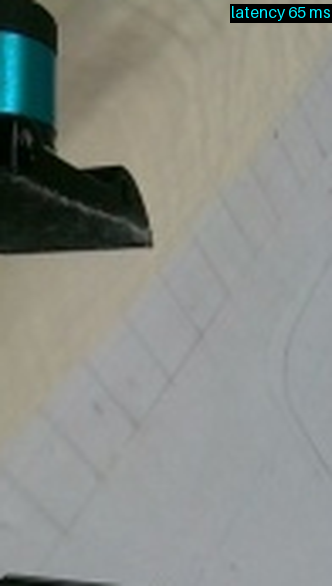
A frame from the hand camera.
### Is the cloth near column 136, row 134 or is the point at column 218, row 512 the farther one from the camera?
The point at column 218, row 512.

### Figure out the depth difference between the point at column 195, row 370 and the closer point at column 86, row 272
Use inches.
About 1.7 inches.

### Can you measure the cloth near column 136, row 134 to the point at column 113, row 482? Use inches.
About 4.0 inches.

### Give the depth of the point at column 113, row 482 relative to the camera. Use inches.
About 8.5 inches.

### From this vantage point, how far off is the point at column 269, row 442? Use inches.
About 10.6 inches.

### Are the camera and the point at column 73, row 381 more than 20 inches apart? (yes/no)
No.

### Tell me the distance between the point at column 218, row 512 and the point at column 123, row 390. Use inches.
About 2.5 inches.

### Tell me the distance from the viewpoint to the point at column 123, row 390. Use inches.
About 8.6 inches.

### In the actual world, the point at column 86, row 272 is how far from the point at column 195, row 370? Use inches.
About 2.4 inches.

